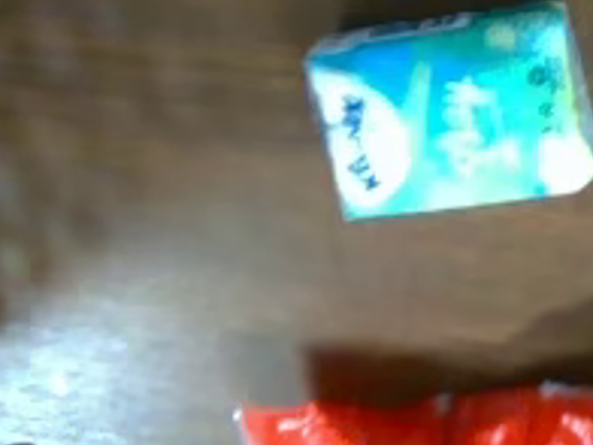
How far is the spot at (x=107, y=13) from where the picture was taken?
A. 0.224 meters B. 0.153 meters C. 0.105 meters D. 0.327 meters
D.
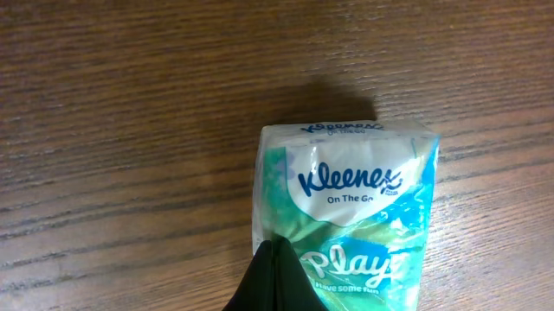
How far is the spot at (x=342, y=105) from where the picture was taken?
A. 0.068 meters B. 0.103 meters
B.
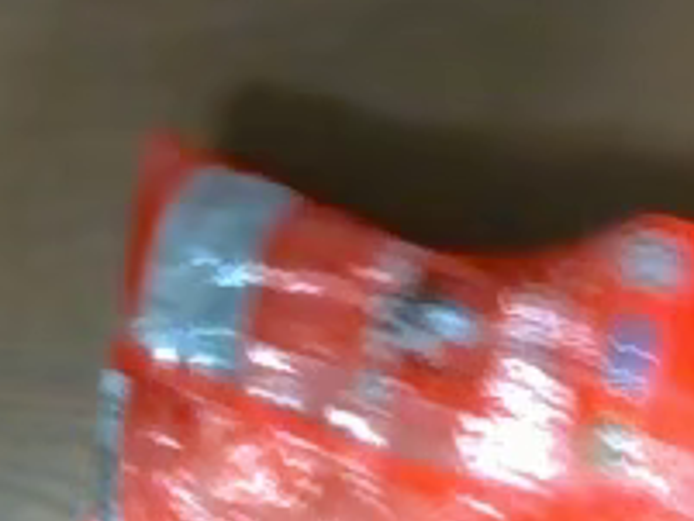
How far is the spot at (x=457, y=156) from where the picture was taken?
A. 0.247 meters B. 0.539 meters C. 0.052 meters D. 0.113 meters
A.
